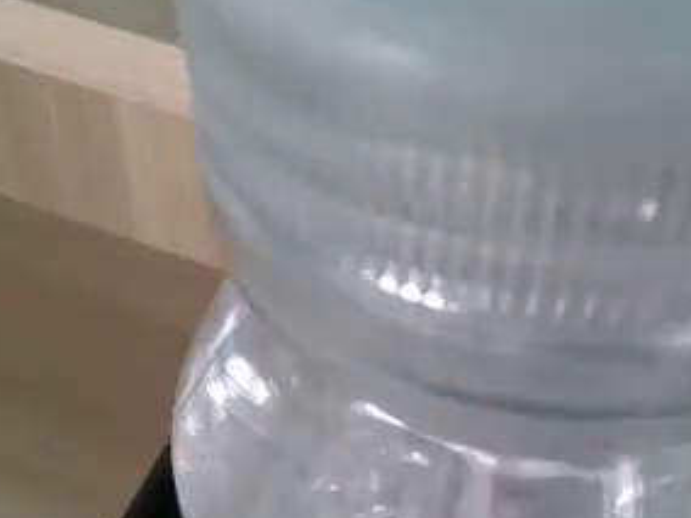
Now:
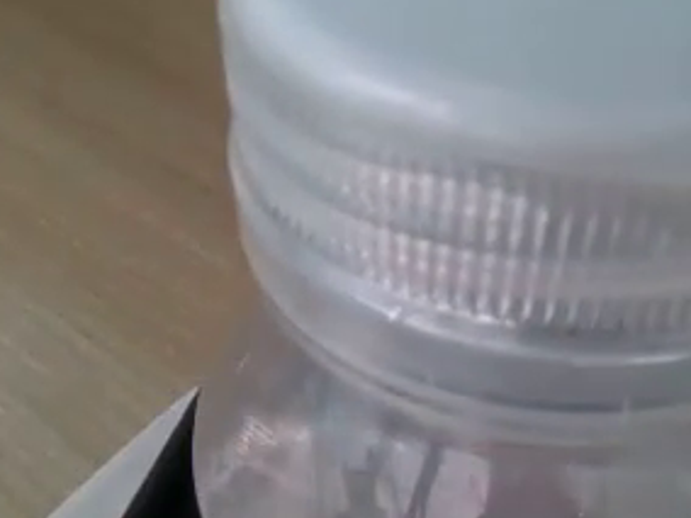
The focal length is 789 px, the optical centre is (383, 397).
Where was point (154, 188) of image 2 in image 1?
[16, 496]
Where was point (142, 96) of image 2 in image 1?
out of view
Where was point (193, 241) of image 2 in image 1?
out of view
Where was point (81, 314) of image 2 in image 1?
out of view
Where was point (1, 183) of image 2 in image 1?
out of view
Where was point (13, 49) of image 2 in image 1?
out of view
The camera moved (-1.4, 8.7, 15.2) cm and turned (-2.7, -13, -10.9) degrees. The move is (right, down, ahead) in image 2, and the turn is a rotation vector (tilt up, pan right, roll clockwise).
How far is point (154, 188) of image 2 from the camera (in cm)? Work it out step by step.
Same point in image 1: (16, 496)
Lens distortion: small
Without the rotation = (16, 496) rotated by (2.7, 13, 10.9) degrees = (208, 403)
Disparity in y = 403 - 188 = 215 px
Pixels from centre = 403 - 397 = 6 px
Depth = (focal length × move down - pixels from centre × move ahead) / disparity = (789 × 8.7 - 6 × 15.2) / 215 = (6864.3 - 91.2) / 215 = 6773.1 / 215 = 31.5 cm
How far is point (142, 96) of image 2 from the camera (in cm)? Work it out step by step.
Same point in image 1: out of view, so can't triangulate
Estimated depth ≈ 34.2 cm
